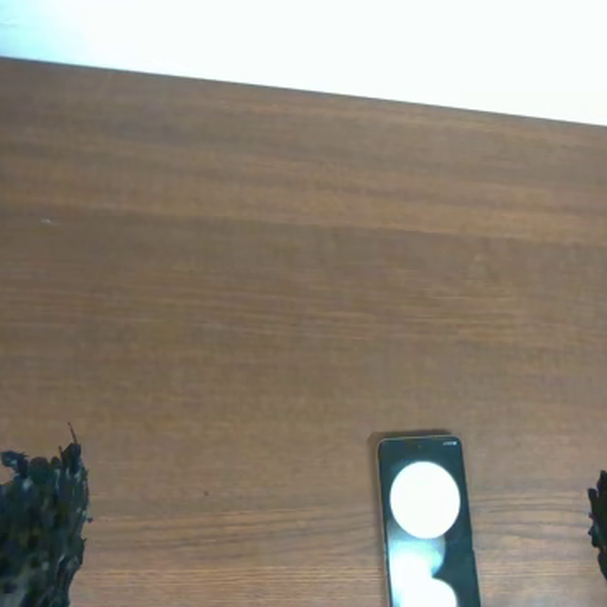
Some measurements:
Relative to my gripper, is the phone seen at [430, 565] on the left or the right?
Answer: right
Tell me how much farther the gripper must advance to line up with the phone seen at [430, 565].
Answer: 8.5 inches
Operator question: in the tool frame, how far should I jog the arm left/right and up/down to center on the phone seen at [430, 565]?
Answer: right by 2.4 inches, then down by 11.4 inches
